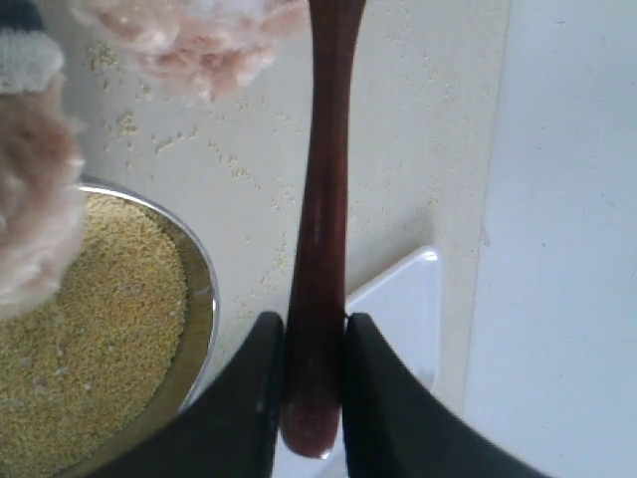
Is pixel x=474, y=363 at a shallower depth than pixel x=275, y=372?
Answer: No.
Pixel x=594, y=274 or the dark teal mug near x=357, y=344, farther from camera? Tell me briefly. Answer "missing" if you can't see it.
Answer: missing
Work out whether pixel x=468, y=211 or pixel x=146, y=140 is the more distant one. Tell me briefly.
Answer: Looks like pixel x=468, y=211.
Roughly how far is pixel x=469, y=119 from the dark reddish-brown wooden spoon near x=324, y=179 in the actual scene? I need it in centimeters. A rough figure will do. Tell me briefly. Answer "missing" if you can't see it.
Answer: I get 38 cm.
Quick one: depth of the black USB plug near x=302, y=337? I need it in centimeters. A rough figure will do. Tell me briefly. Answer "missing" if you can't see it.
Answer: missing
